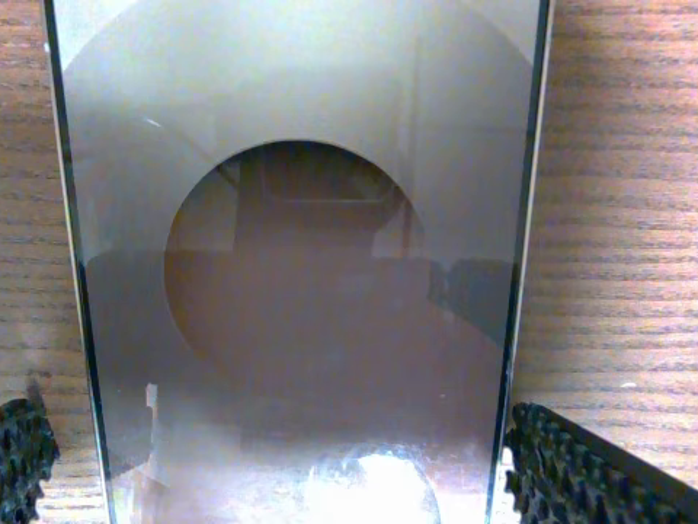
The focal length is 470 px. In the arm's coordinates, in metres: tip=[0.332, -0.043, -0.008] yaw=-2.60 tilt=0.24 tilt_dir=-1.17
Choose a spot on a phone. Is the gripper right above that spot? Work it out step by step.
Phone: at (297, 137)
Spot straight below the gripper: (285, 430)
Error right in the picture ≈ 0.002 m
Error up in the picture ≈ 0.057 m
Picture right, in the arm's axes = (cos(yaw), sin(yaw)) = (cos(-2.60), sin(-2.60)) = (-0.857, -0.516)
Picture up, in the arm's axes = (-sin(yaw), cos(yaw)) = (0.516, -0.857)
Move = error right × picture right + error up × picture up = 0.002 × (-0.857, -0.516) + 0.057 × (0.516, -0.857) = (0.028, -0.050) m
New position = tip + move = (0.332, -0.043) + (0.028, -0.050) = (0.360, -0.093) m
Length of the move = √(0.028² + (-0.050)²) = 0.057 m
Lined up (within 0.02 m)? 0.057 ≥ 0.02, so no
